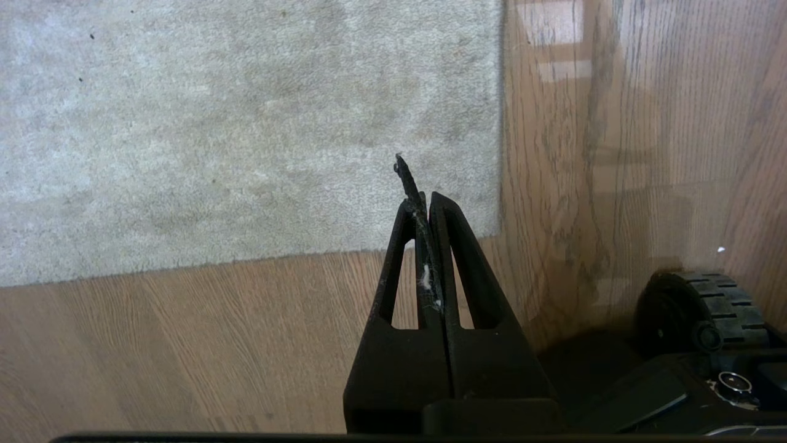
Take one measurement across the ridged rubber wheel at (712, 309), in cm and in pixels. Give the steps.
Physical size ≈ 13.5 cm
Edge pixels: (636, 315), (755, 307)
Size in pixels = √((755 − 636)² + (315 − 307)²) = 119 px
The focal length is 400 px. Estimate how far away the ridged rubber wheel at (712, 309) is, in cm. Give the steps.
Depth = focal length × physical size / size in pixels = 400 × 13.5 / 119 = 45.4 cm
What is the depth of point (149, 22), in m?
0.408
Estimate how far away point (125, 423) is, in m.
0.660
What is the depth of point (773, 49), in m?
0.413
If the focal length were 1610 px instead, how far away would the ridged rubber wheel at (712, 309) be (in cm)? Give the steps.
Depth = focal length × physical size / size in pixels = 1610 × 13.5 / 119 = 182.6 cm
